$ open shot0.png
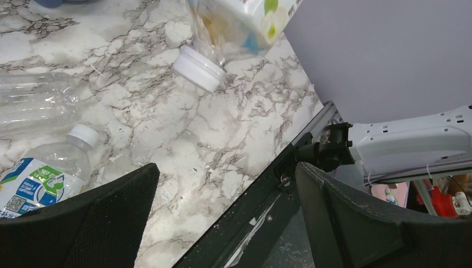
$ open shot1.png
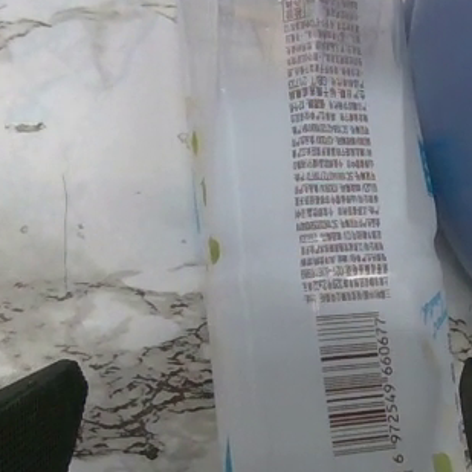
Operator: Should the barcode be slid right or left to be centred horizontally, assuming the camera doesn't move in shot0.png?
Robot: Right.
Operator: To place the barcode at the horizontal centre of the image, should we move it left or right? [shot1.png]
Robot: Left.
